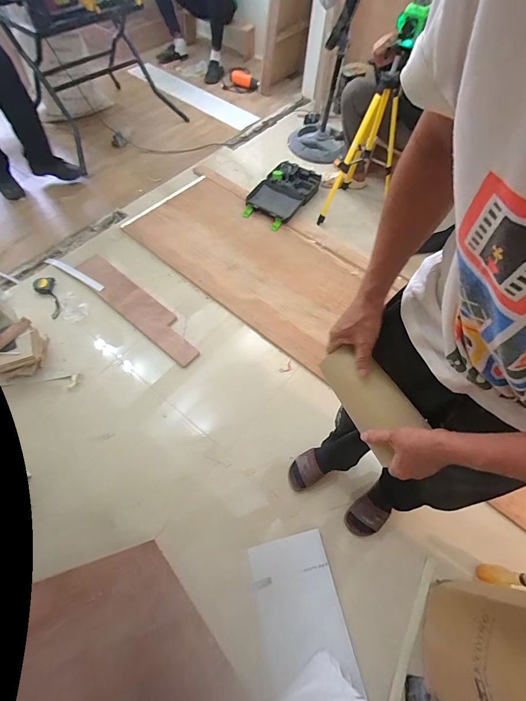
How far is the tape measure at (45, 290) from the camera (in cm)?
137.6
